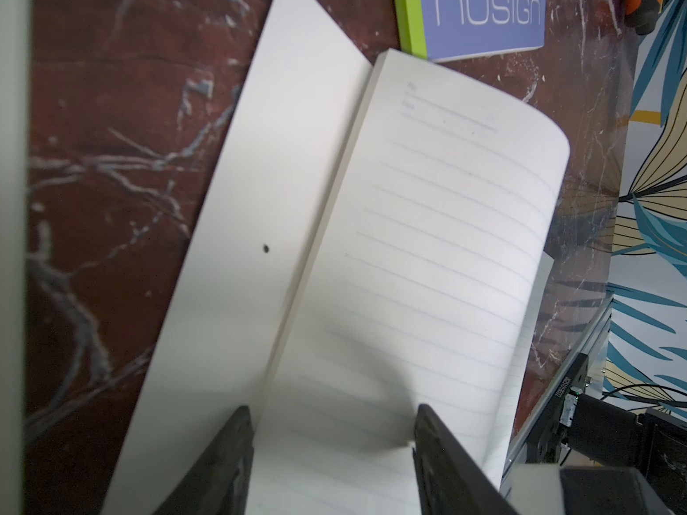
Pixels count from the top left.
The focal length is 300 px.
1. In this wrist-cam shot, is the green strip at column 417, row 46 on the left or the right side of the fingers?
Right
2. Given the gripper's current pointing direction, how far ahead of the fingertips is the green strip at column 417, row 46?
0.079 metres
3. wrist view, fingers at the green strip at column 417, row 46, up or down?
Up
